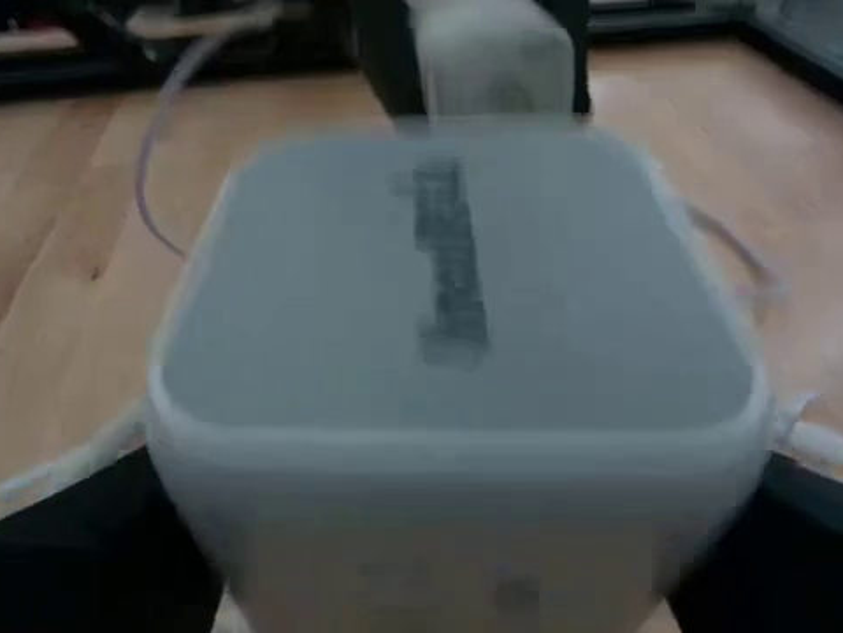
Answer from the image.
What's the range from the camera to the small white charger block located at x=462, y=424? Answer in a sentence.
In this image, the depth of the small white charger block is roughly 48 millimetres.
